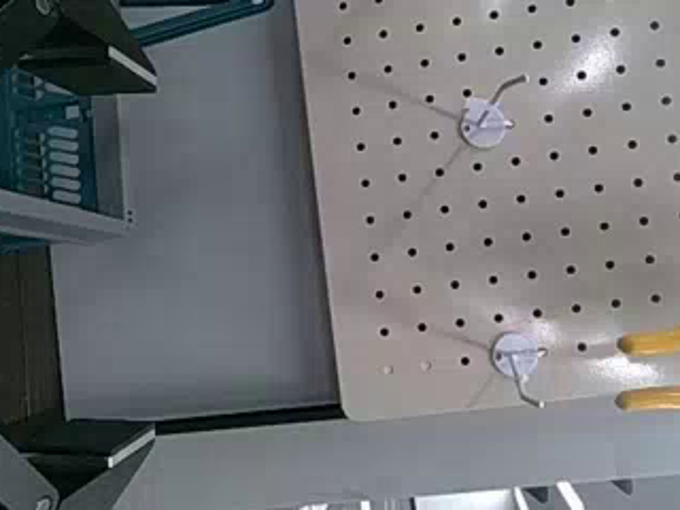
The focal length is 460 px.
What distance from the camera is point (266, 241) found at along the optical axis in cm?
40.1

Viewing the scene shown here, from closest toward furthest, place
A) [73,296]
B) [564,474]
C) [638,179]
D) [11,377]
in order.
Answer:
[638,179] → [564,474] → [11,377] → [73,296]

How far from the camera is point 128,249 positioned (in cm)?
42.4

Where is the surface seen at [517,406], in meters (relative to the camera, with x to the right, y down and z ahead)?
(0.145, 0.124, 0.362)

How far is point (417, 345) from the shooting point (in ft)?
1.135

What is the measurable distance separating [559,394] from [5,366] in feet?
1.433

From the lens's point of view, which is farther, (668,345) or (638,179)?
(638,179)

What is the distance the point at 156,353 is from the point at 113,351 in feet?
0.132

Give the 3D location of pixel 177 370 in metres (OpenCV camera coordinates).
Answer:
(-0.141, 0.101, 0.412)

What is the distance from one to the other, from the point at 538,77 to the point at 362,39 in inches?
5.51

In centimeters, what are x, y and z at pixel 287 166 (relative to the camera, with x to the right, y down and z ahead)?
(-4.4, -7.6, 40.0)

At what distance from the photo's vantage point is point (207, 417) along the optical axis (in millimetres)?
383

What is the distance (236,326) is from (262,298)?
0.108 feet

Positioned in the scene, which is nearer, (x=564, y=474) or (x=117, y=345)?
(x=564, y=474)

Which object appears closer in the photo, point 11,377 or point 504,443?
point 504,443

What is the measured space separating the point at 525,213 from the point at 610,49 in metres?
0.139

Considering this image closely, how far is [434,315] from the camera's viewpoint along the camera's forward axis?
34.5 cm

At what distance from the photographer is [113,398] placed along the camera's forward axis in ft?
1.387

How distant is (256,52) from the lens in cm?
40.8

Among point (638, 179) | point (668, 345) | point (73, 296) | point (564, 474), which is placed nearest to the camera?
point (668, 345)

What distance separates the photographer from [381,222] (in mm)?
355

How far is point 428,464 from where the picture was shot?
0.373m

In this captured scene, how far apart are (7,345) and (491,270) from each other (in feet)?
1.289
